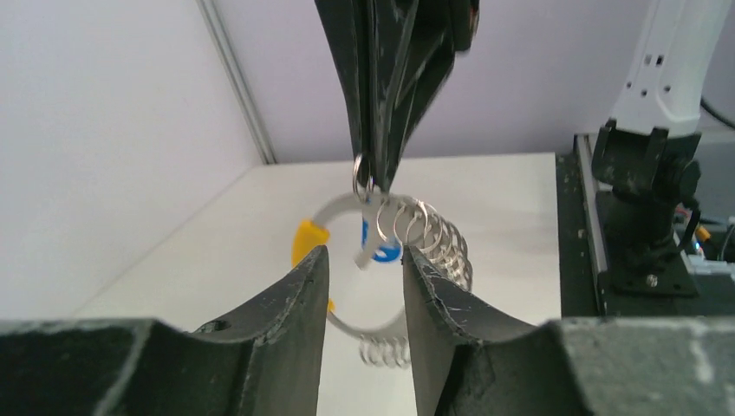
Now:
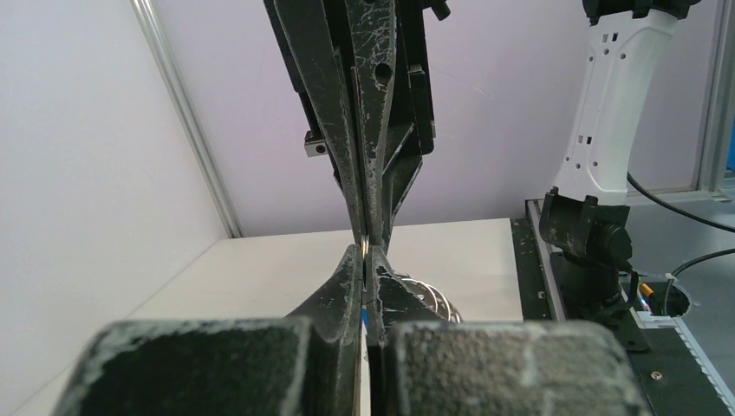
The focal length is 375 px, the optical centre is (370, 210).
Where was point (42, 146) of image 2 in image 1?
[77, 61]
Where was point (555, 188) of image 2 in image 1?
[612, 121]
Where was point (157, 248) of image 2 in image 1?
[193, 170]
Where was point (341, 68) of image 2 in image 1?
moved
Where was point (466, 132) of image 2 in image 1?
[516, 55]
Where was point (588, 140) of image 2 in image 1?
[659, 60]
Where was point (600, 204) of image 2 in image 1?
[670, 136]
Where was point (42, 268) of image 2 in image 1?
[89, 183]
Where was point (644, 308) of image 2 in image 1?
[697, 252]
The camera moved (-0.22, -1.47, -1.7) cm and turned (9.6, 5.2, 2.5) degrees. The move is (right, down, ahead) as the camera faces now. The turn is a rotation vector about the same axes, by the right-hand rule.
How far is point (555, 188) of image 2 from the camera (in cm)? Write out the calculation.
Match in image 1: (612, 121)
Lens distortion: small
Corrected for the turn = (612, 121) rotated by (-9.6, -5.2, -2.5) degrees = (558, 179)
Disparity in y = 179 - 188 = -9 px, too small to triangulate
Depth by eye ≈ 43.8 cm
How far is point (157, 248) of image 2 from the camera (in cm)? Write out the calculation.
Match in image 1: (193, 170)
Lens distortion: small
Corrected for the turn = (193, 170) rotated by (-9.6, -5.2, -2.5) degrees = (150, 242)
Disparity in x = 150 - 157 = -7 px, too small to triangulate
Depth by eye ≈ 77.8 cm
